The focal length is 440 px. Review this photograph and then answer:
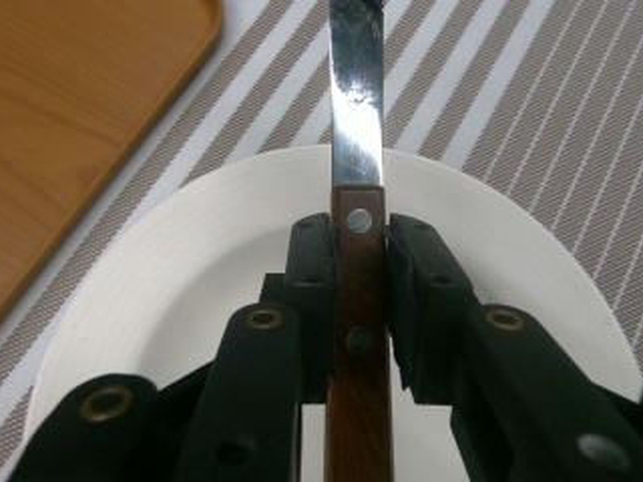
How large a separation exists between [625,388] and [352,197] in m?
0.128

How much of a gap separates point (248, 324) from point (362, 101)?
63mm

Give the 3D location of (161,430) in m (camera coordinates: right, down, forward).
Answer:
(-0.023, 0.027, 0.062)

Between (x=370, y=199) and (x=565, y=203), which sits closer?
(x=370, y=199)

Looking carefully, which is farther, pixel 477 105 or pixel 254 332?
pixel 477 105

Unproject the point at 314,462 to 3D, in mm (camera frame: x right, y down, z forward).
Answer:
(-3, 87, 169)

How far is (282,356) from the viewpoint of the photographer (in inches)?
2.57

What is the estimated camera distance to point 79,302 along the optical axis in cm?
16.0

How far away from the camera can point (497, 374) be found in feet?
0.204

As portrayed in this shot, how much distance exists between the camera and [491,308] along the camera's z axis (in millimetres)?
77

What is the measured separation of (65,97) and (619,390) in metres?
0.274

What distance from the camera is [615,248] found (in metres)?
0.199

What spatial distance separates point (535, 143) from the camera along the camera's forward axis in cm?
21.3

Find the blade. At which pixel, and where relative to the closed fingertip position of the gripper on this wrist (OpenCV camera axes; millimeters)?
(356,91), offset (-1, -45, -6)

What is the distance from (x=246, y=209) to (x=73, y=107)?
11.7 cm

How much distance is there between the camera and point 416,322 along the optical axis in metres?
0.081

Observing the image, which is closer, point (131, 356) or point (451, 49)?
point (131, 356)

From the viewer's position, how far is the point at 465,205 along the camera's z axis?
0.564 feet
